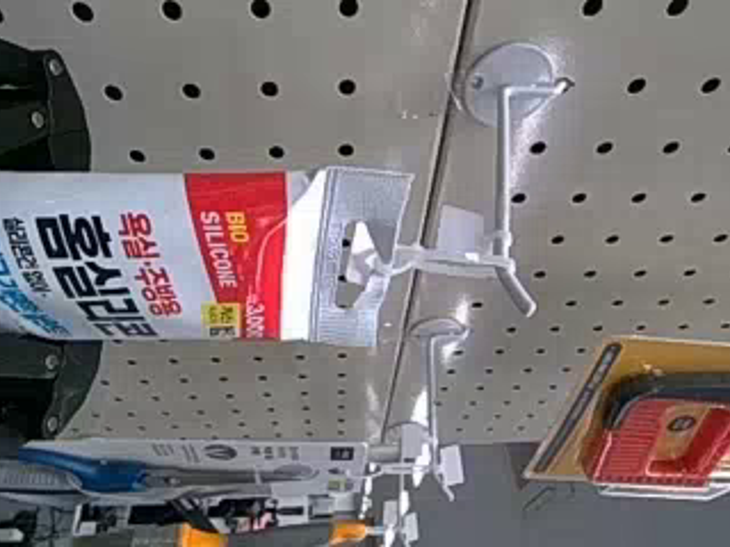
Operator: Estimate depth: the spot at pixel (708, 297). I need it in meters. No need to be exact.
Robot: 0.32m
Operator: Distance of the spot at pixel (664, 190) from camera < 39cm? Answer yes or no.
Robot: yes
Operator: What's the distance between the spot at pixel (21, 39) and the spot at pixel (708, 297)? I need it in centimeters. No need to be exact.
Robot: 38cm
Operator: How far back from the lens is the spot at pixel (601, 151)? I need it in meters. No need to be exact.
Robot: 0.22m
